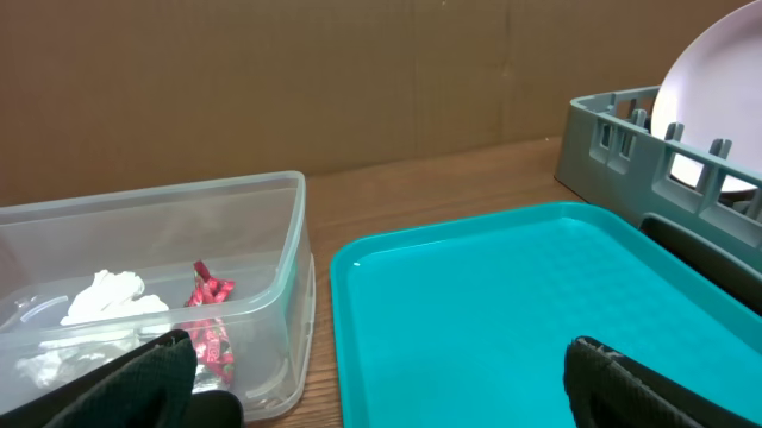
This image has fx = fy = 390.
Current distance from fingertips to the teal tray near (469, 295)? Tell me briefly.
=> Around 266 mm, I'd say.
